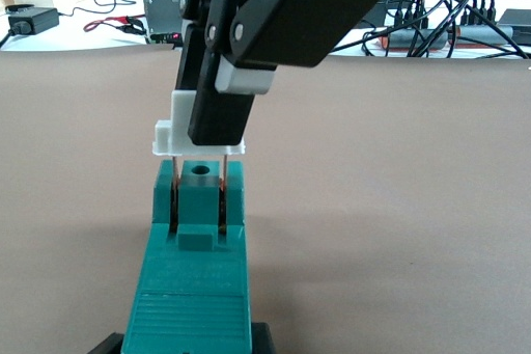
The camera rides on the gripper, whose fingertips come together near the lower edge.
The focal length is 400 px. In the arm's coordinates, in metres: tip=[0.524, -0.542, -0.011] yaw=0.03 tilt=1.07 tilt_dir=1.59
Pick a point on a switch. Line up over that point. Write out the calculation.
Switch: at (189, 305)
Going straight down, the gripper lands at: (187, 346)
Gap right in the picture ≈ 0.002 m
Gap up in the picture ≈ -0.007 m, after correcting for the viewing angle (in raw pixels, the point is above the landing spot)
Picture right, in the arm's axes = (cos(yaw), sin(yaw)) = (cos(0.03), sin(0.03)) = (1.000, 0.030)
Picture up, in the arm's axes = (-sin(yaw), cos(yaw)) = (-0.030, 1.000)
Move = gap right × picture right + gap up × picture up = 0.002 × (1.000, 0.030) + (-0.007) × (-0.030, 1.000) = (0.002, -0.007) m
Goal = tip + move = (0.524, -0.542) + (0.002, -0.007) = (0.526, -0.549) m
Length of the move = √(0.002² + (-0.007)²) = 0.007 m
Already lined up (within 0.02 m)? 0.007 < 0.02, so yes
